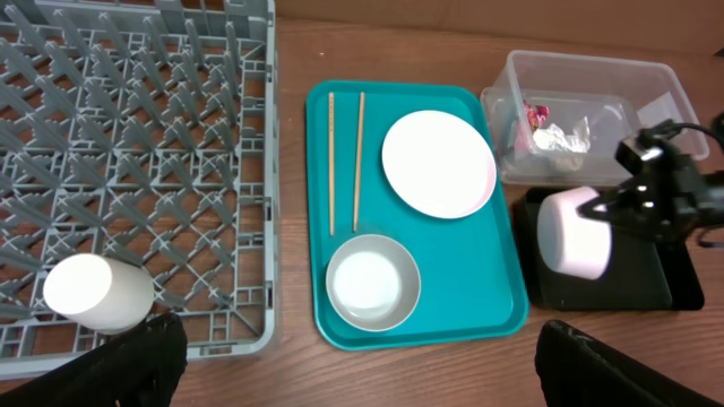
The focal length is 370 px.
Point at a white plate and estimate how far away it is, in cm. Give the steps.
Position in the image: (438, 163)
Endpoints: (397, 122), (481, 206)
Size in pixels = √((481 − 397)² + (206 − 122)²) = 119 px
True size ≈ 18.7 cm
Depth = focal length × true size ÷ size in pixels = 370 × 18.7 ÷ 119 = 58.1 cm
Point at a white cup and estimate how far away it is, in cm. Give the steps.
Position in the image: (96, 288)
Endpoints: (86, 325), (110, 258)
Size in pixels = √((110 − 86)² + (325 − 258)²) = 71 px
True size ≈ 6.5 cm
Depth = focal length × true size ÷ size in pixels = 370 × 6.5 ÷ 71 = 33.9 cm
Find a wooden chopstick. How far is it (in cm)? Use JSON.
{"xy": [360, 120], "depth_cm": 59.1}
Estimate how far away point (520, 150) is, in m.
0.535
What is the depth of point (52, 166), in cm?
46.6
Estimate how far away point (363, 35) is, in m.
0.667
